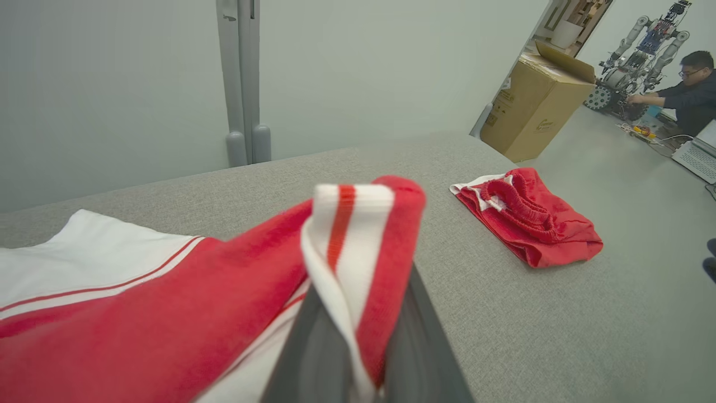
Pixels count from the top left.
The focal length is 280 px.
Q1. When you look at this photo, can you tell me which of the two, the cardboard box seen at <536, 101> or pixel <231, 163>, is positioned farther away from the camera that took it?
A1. The cardboard box seen at <536, 101>, it's more distant.

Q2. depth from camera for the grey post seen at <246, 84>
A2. Around 20.8in.

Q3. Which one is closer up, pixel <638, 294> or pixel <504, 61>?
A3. That's pixel <638, 294>.

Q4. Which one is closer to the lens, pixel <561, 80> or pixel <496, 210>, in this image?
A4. Pixel <496, 210>, it seems.

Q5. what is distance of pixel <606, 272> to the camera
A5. I'd estimate 13.2in.

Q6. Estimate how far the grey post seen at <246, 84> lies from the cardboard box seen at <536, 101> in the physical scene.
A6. Looks like 37.2in.

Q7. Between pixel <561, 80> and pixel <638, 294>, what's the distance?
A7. 33.4in or so.

